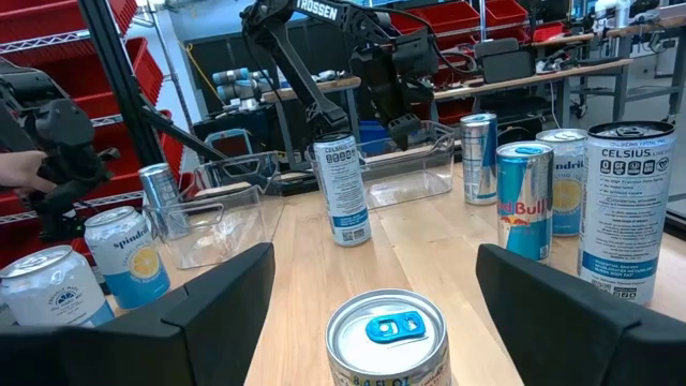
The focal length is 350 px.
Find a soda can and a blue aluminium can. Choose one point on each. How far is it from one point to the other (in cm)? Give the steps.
Soda can: pixel (387, 331), depth ≈ 19.2 cm
Blue aluminium can: pixel (479, 123), depth ≈ 50.8 cm
Difference across the image ≈ 25.1 cm
Depth difference = 50.8 − 19.2 = 31.6 cm
Total distance = √(difference across the image² + depth difference²) = √(25.1² + 31.6²) = 40.4 cm
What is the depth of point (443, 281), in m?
0.390
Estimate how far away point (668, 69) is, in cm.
346.6
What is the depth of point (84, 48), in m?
1.282
